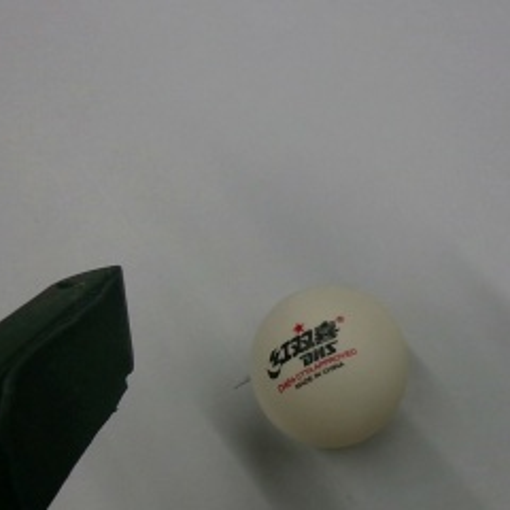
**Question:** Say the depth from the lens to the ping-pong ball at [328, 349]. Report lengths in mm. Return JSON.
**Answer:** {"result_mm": 98}

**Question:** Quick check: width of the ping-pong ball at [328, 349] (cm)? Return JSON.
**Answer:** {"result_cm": 3.5}

